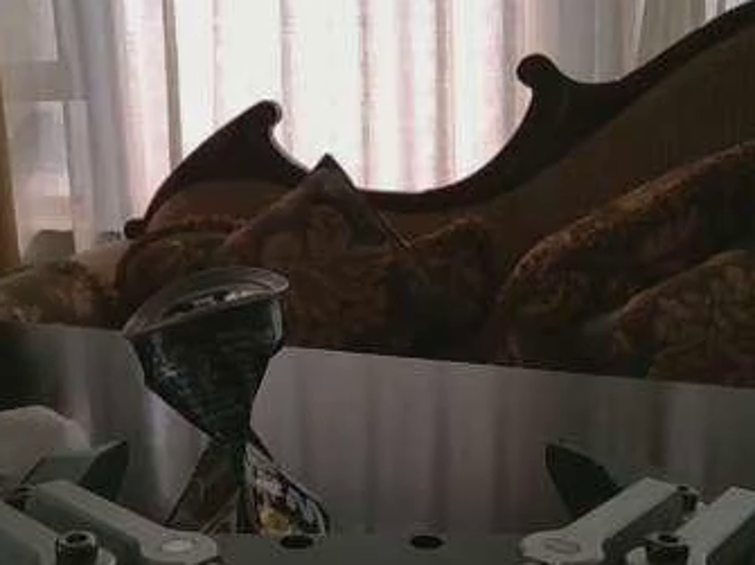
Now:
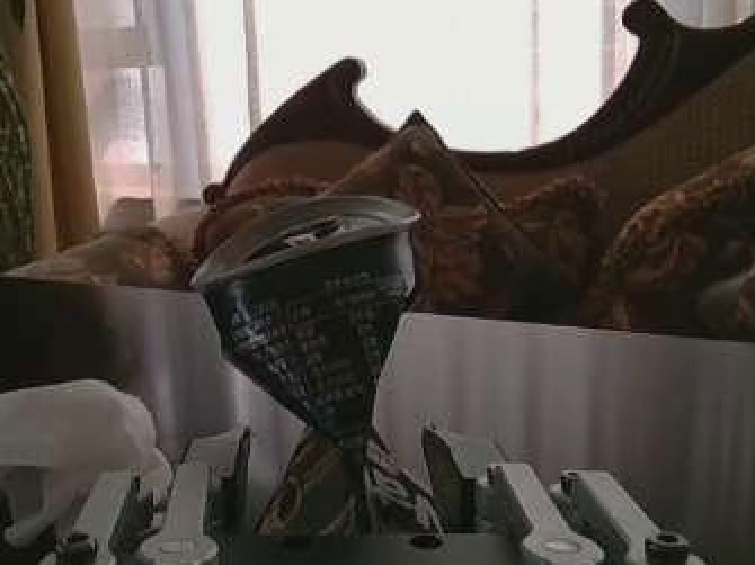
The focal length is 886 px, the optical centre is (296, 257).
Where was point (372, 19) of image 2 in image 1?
[289, 61]
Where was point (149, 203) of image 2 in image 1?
[70, 235]
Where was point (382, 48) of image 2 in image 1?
[294, 92]
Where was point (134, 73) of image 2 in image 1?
[55, 106]
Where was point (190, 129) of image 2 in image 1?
[111, 164]
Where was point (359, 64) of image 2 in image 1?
[274, 107]
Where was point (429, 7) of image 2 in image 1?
[343, 52]
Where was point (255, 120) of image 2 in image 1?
[175, 157]
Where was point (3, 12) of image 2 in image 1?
out of view
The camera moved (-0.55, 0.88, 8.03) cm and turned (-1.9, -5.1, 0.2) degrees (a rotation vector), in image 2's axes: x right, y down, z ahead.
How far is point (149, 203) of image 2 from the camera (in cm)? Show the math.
Match in image 1: (70, 235)
Lens distortion: small
Without the rotation = (70, 235) rotated by (1.9, 5.1, -0.2) degrees = (152, 207)
Disparity in y = 207 - 203 = 4 px, too small to triangulate
Depth ≈ 278.0 cm
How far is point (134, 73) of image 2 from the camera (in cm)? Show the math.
Match in image 1: (55, 106)
Lens distortion: small
Without the rotation = (55, 106) rotated by (1.9, 5.1, -0.2) degrees = (136, 80)
Disparity in y = 80 - 73 = 7 px, too small to triangulate
Depth ≈ 272.5 cm
